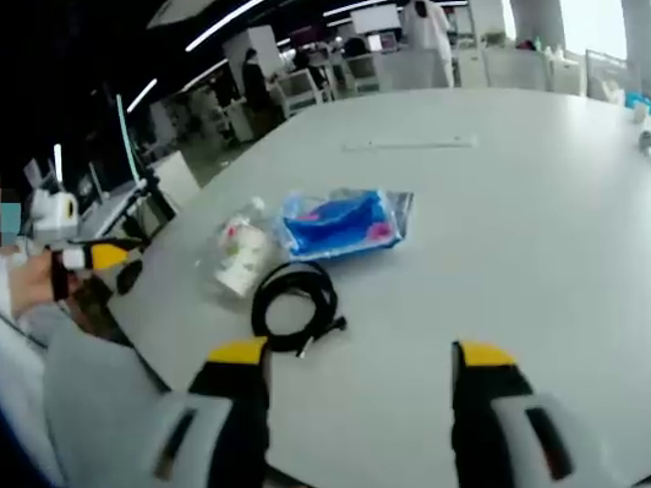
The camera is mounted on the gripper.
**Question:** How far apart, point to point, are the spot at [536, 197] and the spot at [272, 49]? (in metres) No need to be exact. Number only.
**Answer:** 6.0

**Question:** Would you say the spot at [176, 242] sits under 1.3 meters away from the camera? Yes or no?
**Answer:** Yes

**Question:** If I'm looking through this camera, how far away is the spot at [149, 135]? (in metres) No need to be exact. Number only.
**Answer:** 4.1

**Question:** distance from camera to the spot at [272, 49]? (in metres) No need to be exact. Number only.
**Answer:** 4.3

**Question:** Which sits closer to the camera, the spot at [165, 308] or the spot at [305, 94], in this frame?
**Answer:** spot at [165, 308]

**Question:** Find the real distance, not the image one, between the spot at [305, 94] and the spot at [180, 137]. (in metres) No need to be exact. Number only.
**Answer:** 3.6

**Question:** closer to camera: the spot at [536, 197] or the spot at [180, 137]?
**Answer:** spot at [536, 197]

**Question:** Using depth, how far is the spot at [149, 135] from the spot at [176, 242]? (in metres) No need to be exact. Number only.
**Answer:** 5.4

